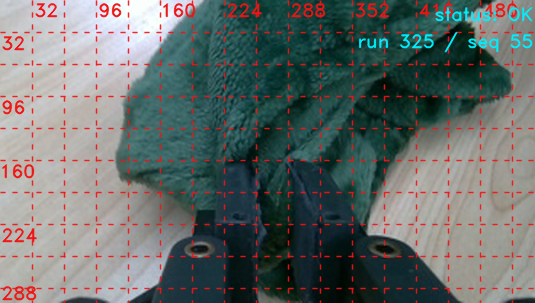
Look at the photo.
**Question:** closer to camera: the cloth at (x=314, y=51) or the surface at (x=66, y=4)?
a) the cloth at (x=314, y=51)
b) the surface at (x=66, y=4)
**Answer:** a) the cloth at (x=314, y=51)

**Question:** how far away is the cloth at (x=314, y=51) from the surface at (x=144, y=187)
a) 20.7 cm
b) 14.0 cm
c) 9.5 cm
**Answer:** c) 9.5 cm

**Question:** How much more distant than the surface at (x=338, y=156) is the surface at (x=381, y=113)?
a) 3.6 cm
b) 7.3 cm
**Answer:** a) 3.6 cm

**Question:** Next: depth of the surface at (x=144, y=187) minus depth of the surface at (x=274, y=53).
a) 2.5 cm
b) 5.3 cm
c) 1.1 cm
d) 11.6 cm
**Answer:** b) 5.3 cm

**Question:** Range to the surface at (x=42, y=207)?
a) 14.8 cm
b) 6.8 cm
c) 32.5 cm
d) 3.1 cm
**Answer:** a) 14.8 cm

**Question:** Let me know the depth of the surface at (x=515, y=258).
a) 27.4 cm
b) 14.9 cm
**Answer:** b) 14.9 cm

